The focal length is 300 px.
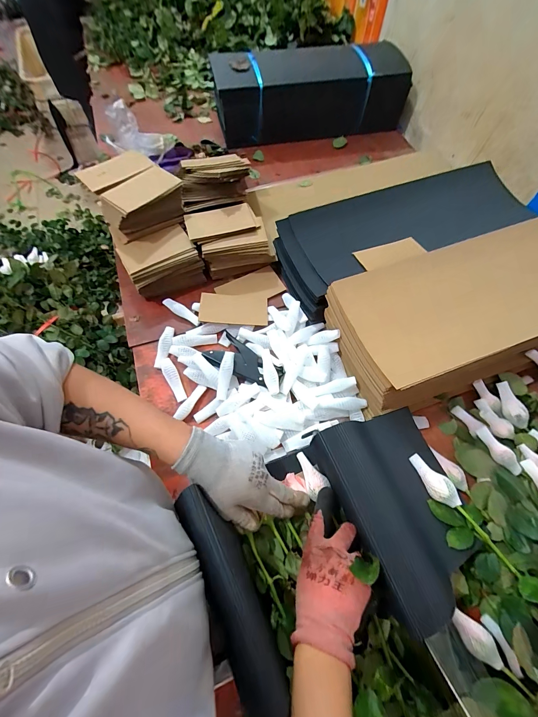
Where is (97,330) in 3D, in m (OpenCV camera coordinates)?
(-0.635, -0.104, 1.096)

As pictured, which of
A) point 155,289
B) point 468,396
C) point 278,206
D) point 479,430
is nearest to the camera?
point 479,430

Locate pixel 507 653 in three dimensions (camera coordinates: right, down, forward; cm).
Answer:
(31.8, 39.3, 39.5)

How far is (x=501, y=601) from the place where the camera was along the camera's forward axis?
1.395ft

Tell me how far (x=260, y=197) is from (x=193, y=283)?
31.9 cm

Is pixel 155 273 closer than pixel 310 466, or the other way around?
pixel 310 466

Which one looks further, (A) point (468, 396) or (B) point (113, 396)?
(A) point (468, 396)

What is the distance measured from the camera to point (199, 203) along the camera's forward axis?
2.180 feet

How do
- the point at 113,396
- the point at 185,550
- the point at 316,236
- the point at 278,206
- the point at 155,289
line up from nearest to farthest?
the point at 185,550 < the point at 113,396 < the point at 155,289 < the point at 316,236 < the point at 278,206

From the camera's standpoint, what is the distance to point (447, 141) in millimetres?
848

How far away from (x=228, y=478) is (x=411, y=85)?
1223mm

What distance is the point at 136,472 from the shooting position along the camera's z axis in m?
0.331

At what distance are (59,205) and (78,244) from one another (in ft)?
2.160

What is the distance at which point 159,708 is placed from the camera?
20.0cm

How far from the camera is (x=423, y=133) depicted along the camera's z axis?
3.034ft

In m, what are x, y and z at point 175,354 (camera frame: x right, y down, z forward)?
(-0.184, -0.008, 0.587)

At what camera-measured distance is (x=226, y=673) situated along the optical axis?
38.2cm

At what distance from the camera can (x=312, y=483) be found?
0.417 metres

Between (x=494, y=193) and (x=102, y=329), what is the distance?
50.98 inches

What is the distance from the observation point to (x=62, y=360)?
32.7 centimetres

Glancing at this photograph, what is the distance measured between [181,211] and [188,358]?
0.337 m

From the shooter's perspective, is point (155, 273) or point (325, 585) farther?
point (155, 273)

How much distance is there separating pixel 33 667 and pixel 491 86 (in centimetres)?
123.5
